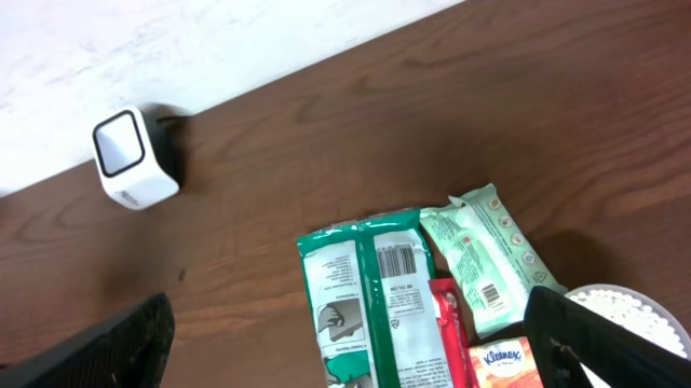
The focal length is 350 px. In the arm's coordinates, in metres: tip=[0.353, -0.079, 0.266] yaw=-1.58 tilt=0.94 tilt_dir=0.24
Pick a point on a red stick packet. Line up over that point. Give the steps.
Red stick packet: pixel (443, 286)
Going straight down, the gripper lands at: (433, 356)
Offset right in the image ≈ 0.015 m
Offset up in the image ≈ 0.061 m
Image right, in the arm's axes = (cos(yaw), sin(yaw)) = (cos(-1.58), sin(-1.58)) = (-0.009, -1.000)
Image up, in the arm's axes = (-sin(yaw), cos(yaw)) = (1.000, -0.009)
Move = offset right · image right + offset up · image up = 0.015 · (-0.009, -1.000) + 0.061 · (1.000, -0.009) = (0.061, -0.016) m
Target = tip + move = (0.353, -0.079) + (0.061, -0.016) = (0.414, -0.095) m
Length of the move = √(0.061² + (-0.016)²) = 0.063 m
Lined up to begin with (within 0.02 m)? 0.063 ≥ 0.02, so no
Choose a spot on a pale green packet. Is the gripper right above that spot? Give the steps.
Pale green packet: pixel (498, 267)
Going straight down, the gripper lands at: (433, 356)
Offset right in the image ≈ 0.066 m
Offset up in the image ≈ 0.074 m
Image right, in the arm's axes = (cos(yaw), sin(yaw)) = (cos(-1.58), sin(-1.58)) = (-0.009, -1.000)
Image up, in the arm's axes = (-sin(yaw), cos(yaw)) = (1.000, -0.009)
Move = offset right · image right + offset up · image up = 0.066 · (-0.009, -1.000) + 0.074 · (1.000, -0.009) = (0.073, -0.067) m
Target = tip + move = (0.353, -0.079) + (0.073, -0.067) = (0.426, -0.146) m
Length of the move = √(0.073² + (-0.067)²) = 0.099 m
Lined up (within 0.02 m)? 0.099 ≥ 0.02, so no
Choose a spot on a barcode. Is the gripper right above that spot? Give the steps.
Barcode: pixel (394, 257)
Going straight down, the gripper lands at: (433, 356)
Offset right in the image ≈ -0.029 m
Offset up in the image ≈ 0.091 m
Image right, in the arm's axes = (cos(yaw), sin(yaw)) = (cos(-1.58), sin(-1.58)) = (-0.009, -1.000)
Image up, in the arm's axes = (-sin(yaw), cos(yaw)) = (1.000, -0.009)
Move = offset right · image right + offset up · image up = -0.029 · (-0.009, -1.000) + 0.091 · (1.000, -0.009) = (0.091, 0.028) m
Target = tip + move = (0.353, -0.079) + (0.091, 0.028) = (0.444, -0.051) m
Length of the move = √(0.091² + 0.028²) = 0.095 m
Lined up (within 0.02 m)? 0.095 ≥ 0.02, so no
